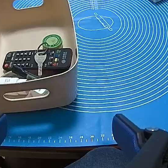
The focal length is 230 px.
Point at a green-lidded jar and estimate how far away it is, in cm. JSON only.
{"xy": [52, 41], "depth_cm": 55.7}
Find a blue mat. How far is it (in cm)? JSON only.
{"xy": [138, 52], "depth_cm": 53.3}
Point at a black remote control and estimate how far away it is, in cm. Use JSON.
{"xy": [24, 59], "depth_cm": 51.4}
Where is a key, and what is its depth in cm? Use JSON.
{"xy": [41, 60], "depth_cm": 49.2}
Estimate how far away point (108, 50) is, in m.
0.549
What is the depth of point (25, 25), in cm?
62.4
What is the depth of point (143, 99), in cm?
44.7
